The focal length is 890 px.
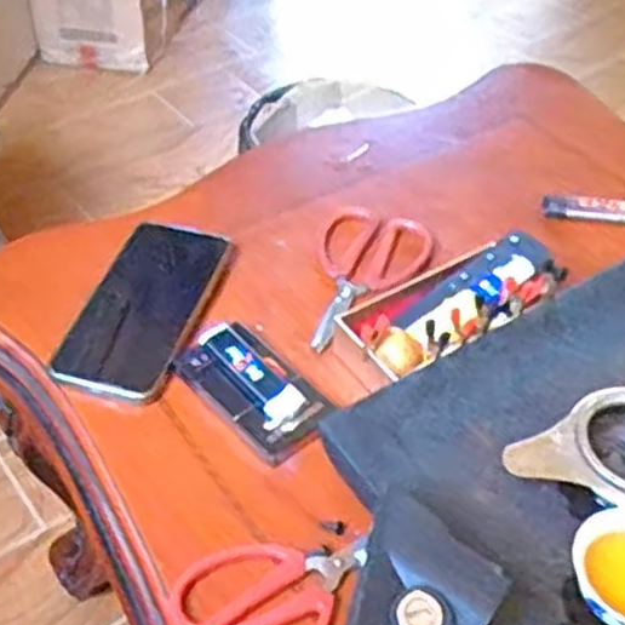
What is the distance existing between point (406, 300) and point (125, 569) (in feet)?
0.85

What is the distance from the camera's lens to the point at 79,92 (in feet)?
5.46

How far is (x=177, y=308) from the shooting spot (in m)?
0.69

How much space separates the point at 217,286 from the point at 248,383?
0.362 ft

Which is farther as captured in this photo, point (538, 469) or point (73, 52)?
point (73, 52)

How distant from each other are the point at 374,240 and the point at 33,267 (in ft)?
0.87

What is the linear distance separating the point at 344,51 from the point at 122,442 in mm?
2101

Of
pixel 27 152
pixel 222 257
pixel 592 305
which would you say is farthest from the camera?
pixel 27 152

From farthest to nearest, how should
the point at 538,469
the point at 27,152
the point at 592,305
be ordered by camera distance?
the point at 27,152 > the point at 592,305 > the point at 538,469

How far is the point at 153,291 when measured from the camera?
68.6cm

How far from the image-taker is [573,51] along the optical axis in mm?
1825

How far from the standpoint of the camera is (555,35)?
188.0 cm

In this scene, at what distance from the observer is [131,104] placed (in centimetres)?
169.2

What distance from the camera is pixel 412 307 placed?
0.62 metres

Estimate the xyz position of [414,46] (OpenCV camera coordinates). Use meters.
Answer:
(0.287, -0.748, 2.507)

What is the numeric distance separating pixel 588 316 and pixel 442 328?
10.3cm

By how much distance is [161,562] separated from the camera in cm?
51.6

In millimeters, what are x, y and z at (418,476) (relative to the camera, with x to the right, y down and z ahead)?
(59, 91, 500)

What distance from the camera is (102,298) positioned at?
2.214 ft

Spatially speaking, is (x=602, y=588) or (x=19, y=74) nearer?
(x=602, y=588)

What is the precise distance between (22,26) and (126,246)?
1094 millimetres

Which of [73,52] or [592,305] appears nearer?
[592,305]

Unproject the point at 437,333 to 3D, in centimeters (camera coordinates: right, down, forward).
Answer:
(7.7, 1.3, 55.2)
